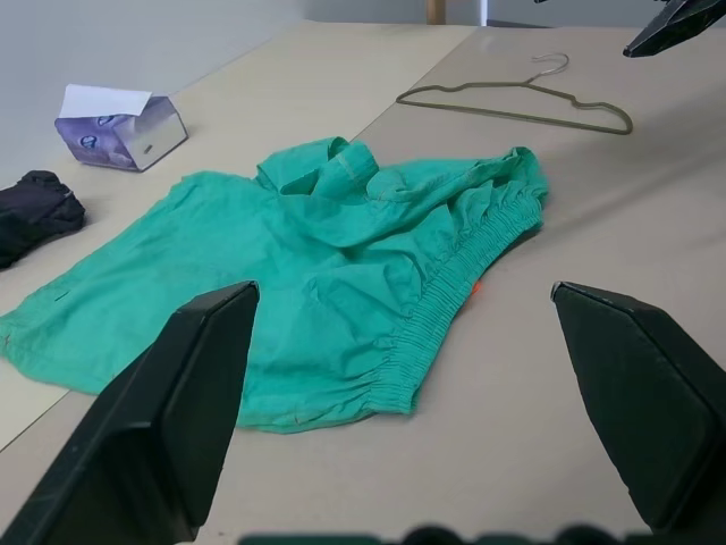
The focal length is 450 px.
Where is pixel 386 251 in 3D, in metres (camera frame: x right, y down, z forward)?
(0.019, -0.014, 0.315)

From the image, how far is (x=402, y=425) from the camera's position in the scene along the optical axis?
10.00 inches

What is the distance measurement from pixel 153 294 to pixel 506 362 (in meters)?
0.256

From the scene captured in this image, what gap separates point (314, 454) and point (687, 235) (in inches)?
11.62

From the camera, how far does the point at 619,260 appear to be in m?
0.308

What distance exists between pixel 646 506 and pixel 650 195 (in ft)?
1.154

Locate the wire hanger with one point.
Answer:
(517, 105)

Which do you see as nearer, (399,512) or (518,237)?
(399,512)

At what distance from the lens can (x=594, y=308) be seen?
8.6 centimetres

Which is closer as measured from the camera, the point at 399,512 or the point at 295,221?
the point at 399,512

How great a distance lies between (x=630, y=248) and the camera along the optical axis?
0.314m

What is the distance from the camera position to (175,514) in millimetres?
67

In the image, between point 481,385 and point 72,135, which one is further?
point 72,135

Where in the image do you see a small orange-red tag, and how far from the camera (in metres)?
(474,290), 0.316 metres

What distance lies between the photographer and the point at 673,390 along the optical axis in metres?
0.065

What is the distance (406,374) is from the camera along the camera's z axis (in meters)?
0.259

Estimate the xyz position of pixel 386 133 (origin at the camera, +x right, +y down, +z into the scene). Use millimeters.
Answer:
(30, -156, 505)

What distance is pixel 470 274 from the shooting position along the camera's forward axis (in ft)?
1.013

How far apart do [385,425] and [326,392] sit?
1.52 inches
